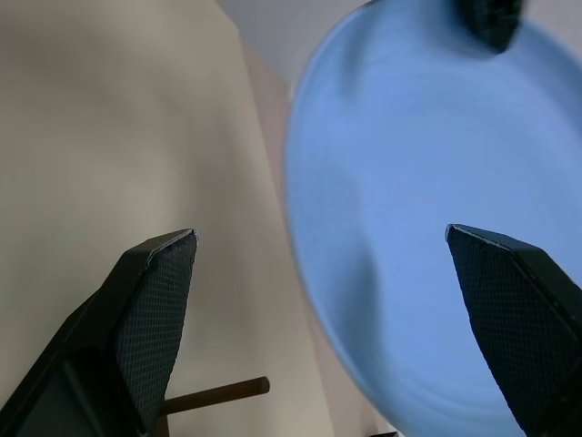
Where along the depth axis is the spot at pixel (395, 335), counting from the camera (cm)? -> 11.5 centimeters.
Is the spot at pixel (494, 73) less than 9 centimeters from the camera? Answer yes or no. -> No.
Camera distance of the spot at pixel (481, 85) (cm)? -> 17.9 centimeters.
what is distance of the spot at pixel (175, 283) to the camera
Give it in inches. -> 3.4 inches.
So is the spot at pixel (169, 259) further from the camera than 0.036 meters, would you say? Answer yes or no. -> Yes.
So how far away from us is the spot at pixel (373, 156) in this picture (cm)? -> 13.5 centimeters.
